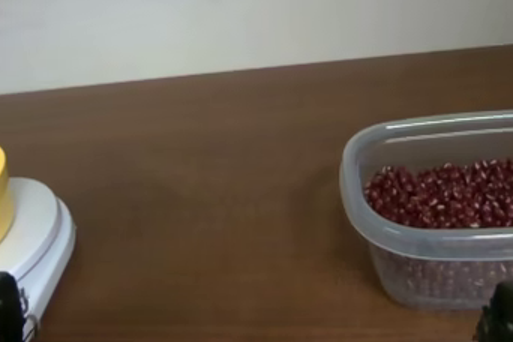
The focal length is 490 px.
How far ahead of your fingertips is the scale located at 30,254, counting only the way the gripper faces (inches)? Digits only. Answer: 7.1
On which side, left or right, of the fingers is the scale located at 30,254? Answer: left
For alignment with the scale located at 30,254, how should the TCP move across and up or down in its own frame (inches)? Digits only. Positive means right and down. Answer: (-5.9, 5.5)
